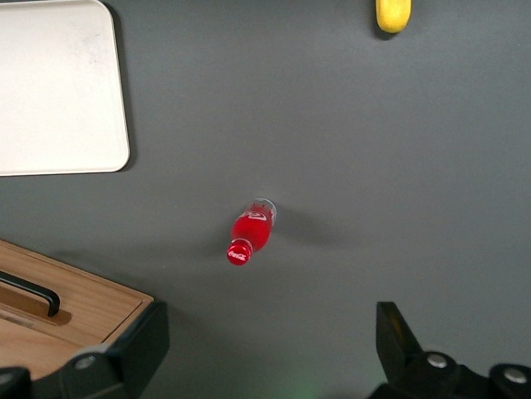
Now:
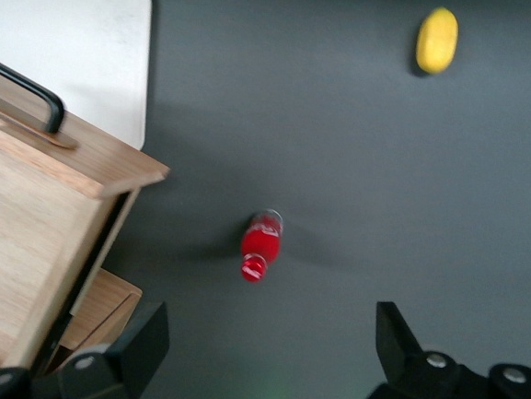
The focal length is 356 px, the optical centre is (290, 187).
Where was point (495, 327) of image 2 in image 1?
[513, 282]
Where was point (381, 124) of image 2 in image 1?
[354, 94]
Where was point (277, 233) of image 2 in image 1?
[265, 218]
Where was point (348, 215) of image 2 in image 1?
[338, 190]
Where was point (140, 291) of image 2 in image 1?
[151, 298]
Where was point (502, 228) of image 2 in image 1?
[500, 178]
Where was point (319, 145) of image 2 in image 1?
[297, 125]
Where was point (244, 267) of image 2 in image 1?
[230, 252]
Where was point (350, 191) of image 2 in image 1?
[336, 166]
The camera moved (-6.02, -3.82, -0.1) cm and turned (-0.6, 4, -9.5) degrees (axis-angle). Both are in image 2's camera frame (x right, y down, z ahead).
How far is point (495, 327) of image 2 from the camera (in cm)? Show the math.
Match in image 1: (513, 282)
Lens distortion: small
Corrected for the turn = (513, 282) rotated by (0.6, -4, 9.5) degrees = (462, 307)
Disparity in x = 462 - 495 = -33 px
Pixels from centre = 462 - 290 = 172 px
Depth = (focal length × move right - pixels from centre × move ahead) / disparity = (356 × (-6.02) - 172 × (-0.1)) / (-33) = (-2143.12 - (-17.2)) / (-33) = -2125.92 / (-33) = 64.4 cm
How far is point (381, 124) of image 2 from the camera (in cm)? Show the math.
Match in image 1: (354, 94)
Lens distortion: small
Corrected for the turn = (354, 94) rotated by (0.6, -4, 9.5) degrees = (343, 101)
Disparity in x = 343 - 381 = -38 px
Pixels from centre = 343 - 290 = 53 px
Depth = (focal length × move right - pixels from centre × move ahead) / disparity = (356 × (-6.02) - 53 × (-0.1)) / (-38) = (-2143.12 - (-5.3)) / (-38) = -2137.82 / (-38) = 56.3 cm
